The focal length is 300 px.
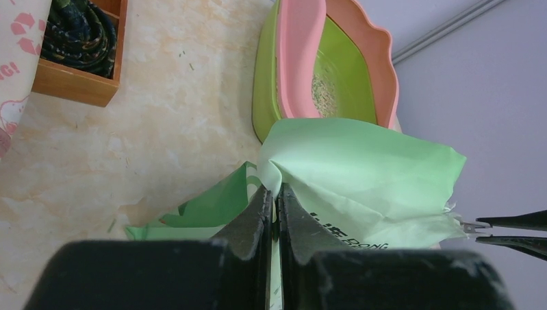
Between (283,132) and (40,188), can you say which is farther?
(40,188)

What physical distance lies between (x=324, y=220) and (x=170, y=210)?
242 millimetres

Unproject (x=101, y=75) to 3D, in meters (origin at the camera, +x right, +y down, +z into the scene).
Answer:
(-0.174, -0.081, 0.298)

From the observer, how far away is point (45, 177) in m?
0.272

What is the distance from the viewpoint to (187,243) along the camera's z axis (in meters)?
0.034

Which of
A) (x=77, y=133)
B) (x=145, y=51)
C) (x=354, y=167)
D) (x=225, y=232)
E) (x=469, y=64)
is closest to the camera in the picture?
(x=225, y=232)

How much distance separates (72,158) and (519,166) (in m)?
0.943

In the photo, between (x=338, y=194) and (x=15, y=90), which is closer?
(x=338, y=194)

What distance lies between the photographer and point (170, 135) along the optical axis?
1.224 feet

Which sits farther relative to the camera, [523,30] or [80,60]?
[523,30]

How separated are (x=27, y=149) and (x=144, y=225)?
5.00 inches

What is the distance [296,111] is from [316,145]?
10.31 inches

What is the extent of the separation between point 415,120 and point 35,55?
96.5 centimetres

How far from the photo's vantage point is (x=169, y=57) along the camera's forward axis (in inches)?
16.28

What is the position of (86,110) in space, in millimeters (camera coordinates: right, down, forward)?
(-201, -48, 316)

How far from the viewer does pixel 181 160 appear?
1.218 feet

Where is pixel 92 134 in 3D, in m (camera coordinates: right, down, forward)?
(-0.192, -0.021, 0.311)

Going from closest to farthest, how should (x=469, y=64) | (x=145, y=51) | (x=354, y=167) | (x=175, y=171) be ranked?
(x=354, y=167) < (x=175, y=171) < (x=145, y=51) < (x=469, y=64)

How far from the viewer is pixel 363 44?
2.156 ft

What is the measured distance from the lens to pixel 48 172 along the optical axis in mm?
275

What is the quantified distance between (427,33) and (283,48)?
699 mm

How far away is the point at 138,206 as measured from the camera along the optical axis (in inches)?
12.56

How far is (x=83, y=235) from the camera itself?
277 millimetres
